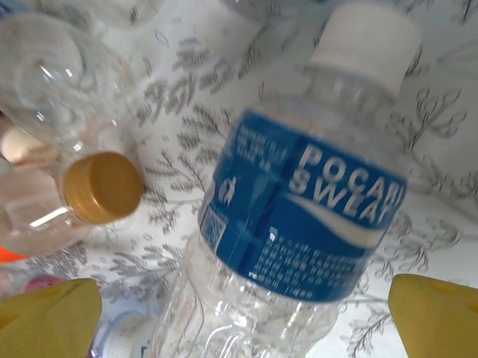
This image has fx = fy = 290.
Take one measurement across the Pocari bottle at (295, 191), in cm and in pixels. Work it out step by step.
Physical size ≈ 5.7 cm
Opposite edges: (218, 162), (388, 226)
Apparent size = √((388 - 218)² + (226 - 162)²) = 182 px
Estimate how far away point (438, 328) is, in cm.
7.2
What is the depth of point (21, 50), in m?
0.144
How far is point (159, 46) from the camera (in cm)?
17.2
